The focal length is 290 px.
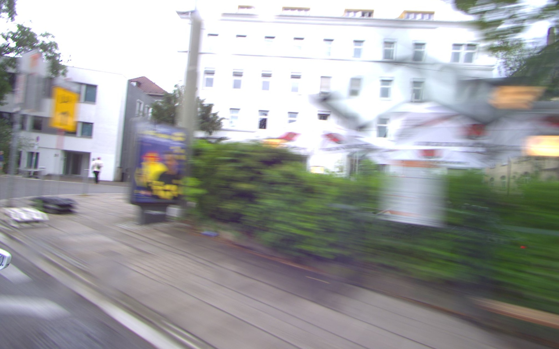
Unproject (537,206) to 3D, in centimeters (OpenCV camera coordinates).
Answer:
(302, 27, 337)

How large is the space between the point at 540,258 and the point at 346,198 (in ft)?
8.06

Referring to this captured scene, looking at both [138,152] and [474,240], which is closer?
[474,240]

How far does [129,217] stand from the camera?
7074 mm

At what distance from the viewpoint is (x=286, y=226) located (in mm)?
4786

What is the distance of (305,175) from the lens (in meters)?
5.38

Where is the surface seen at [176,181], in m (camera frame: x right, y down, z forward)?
(-2.54, -0.03, 6.96)

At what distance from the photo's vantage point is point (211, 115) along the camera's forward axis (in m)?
31.0

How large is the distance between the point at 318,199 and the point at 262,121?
3265 cm

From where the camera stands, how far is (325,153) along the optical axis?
1110 centimetres

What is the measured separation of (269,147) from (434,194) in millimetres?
2763

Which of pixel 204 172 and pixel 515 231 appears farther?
pixel 204 172

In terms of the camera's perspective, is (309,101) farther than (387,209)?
No

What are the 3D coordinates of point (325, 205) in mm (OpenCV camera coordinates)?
(737, 374, 4774)

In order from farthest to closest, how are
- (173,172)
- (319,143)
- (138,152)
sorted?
(319,143)
(173,172)
(138,152)

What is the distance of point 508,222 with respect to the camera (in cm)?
353

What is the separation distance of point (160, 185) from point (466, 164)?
10305 mm

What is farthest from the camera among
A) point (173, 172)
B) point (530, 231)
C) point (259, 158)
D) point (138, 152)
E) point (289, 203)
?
point (173, 172)

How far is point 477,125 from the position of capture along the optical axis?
138 inches

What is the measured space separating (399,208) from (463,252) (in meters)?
0.93

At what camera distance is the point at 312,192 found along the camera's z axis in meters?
4.90

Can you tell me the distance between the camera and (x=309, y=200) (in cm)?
505

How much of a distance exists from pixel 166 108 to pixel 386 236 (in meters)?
25.4
